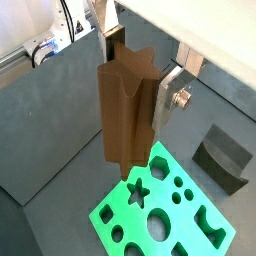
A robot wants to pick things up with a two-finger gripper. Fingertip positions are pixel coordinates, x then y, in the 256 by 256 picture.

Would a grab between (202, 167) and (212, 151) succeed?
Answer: Yes

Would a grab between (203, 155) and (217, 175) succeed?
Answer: No

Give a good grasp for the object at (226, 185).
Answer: [[216, 184], [224, 166]]

